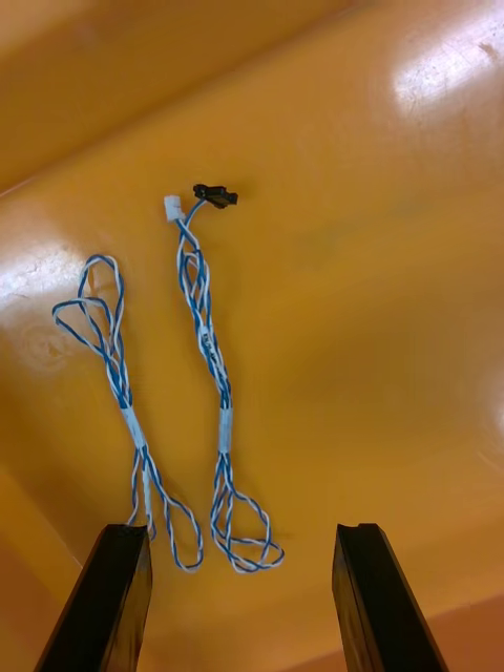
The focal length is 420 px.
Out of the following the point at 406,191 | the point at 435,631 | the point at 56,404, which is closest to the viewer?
the point at 406,191

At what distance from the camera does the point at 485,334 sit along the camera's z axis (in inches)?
6.48

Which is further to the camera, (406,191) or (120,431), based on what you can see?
(120,431)

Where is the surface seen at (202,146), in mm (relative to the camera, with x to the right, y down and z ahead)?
(-14, -65, 143)

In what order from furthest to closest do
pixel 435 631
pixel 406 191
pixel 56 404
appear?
pixel 435 631 → pixel 56 404 → pixel 406 191

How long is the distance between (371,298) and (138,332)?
0.09 metres

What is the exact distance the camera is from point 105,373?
16.7 centimetres

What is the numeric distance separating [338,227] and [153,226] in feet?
0.22

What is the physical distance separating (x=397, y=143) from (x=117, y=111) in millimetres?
95

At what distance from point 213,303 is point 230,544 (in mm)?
113

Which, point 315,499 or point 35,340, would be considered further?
point 315,499

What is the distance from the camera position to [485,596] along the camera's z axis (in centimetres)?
20.7

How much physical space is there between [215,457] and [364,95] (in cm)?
14.9

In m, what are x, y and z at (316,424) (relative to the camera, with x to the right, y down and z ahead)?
(0.031, 0.038, 0.175)

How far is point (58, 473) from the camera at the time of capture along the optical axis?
0.592ft

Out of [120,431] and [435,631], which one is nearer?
[120,431]

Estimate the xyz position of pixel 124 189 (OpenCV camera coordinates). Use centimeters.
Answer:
(-4.2, -5.2, 14.6)

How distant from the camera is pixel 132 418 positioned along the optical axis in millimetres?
166

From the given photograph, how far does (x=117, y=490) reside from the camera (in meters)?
0.18

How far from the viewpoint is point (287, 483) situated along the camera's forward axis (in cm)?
18.4

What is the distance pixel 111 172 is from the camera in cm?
14.5

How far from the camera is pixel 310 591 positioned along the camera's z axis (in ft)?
0.67

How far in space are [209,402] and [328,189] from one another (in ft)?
0.31
